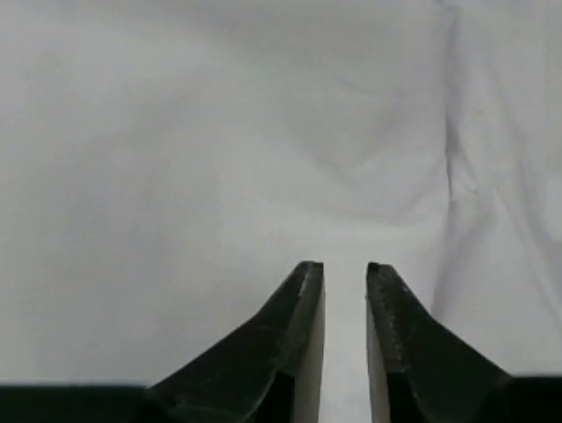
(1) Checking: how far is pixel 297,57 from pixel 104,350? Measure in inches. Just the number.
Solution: 5.1
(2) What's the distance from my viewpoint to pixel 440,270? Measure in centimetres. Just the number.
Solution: 24.6
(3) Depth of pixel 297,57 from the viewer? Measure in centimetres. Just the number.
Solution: 23.7
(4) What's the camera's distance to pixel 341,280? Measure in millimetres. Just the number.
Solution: 249
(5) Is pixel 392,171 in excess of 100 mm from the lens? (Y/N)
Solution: Y
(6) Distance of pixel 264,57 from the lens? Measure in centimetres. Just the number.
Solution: 23.7
